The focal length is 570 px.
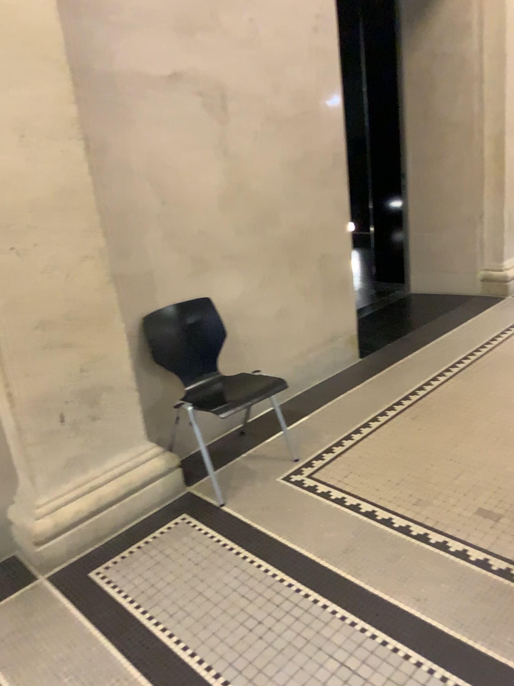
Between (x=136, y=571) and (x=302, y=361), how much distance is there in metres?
1.77

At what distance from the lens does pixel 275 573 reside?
83.0 inches

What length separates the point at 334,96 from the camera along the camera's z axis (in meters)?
3.43

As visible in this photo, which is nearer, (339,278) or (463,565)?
(463,565)

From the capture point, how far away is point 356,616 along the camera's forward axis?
6.14 ft

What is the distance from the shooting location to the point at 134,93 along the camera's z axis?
2.51 meters

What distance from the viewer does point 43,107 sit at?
6.82 feet

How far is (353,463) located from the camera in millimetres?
2748

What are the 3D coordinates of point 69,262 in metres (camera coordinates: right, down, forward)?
(-0.74, -0.31, 2.24)

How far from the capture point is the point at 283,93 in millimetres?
3152

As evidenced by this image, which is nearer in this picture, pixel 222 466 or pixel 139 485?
pixel 139 485

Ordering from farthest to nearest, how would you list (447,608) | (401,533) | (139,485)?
(139,485) > (401,533) > (447,608)

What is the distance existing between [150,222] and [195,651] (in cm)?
180

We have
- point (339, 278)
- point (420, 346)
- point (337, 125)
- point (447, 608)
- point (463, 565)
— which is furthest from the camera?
point (420, 346)

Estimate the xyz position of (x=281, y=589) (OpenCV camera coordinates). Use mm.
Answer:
(82, 887, 2029)

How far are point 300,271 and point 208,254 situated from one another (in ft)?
2.38

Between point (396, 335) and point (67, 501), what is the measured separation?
2920 mm

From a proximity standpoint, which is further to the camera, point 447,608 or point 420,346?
point 420,346

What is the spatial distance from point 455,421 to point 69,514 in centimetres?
197

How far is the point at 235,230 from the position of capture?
3.07 m

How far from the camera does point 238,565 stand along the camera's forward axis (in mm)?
2178

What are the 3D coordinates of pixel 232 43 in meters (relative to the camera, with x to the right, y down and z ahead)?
(-0.13, -1.50, 2.86)

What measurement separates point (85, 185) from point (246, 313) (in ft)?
4.13
